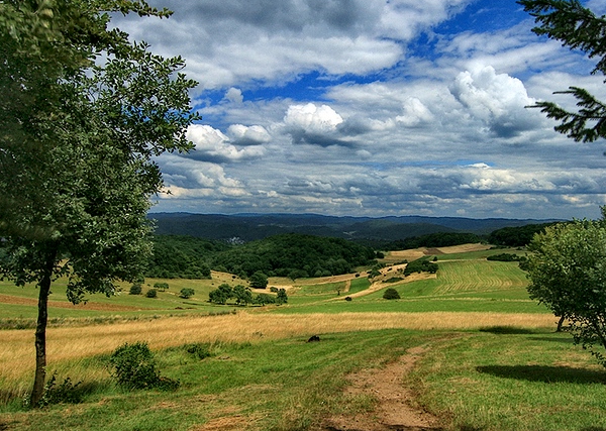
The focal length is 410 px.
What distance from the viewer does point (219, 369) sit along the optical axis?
8909mm

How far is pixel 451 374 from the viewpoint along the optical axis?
849 centimetres

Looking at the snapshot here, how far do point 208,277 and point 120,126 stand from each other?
485 cm

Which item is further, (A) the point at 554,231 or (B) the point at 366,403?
(A) the point at 554,231

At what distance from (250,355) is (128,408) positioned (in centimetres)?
336

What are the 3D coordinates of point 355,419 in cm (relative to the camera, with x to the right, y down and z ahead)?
(79, 294, 624)

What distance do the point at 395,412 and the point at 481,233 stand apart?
555cm

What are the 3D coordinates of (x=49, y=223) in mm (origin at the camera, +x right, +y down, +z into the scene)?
(-3568, 78, 6414)

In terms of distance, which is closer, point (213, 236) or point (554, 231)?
point (554, 231)

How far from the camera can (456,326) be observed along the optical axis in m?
13.0

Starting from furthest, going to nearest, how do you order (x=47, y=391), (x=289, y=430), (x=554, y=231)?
(x=554, y=231) → (x=47, y=391) → (x=289, y=430)

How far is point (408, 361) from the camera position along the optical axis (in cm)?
964

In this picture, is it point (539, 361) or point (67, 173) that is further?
point (539, 361)

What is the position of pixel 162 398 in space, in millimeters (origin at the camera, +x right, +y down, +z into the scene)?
(-2278, 2996, 7509)

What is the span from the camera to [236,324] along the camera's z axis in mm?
11535

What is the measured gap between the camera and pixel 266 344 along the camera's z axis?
10942 millimetres

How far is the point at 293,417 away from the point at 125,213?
4.11 metres

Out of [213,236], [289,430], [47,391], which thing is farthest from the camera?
[213,236]

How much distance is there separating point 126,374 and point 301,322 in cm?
565

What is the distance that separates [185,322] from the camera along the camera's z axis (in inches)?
424

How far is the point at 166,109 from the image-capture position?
6.77 m

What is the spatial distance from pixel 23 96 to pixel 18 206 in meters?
1.34

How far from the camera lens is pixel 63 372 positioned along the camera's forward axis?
7.68m
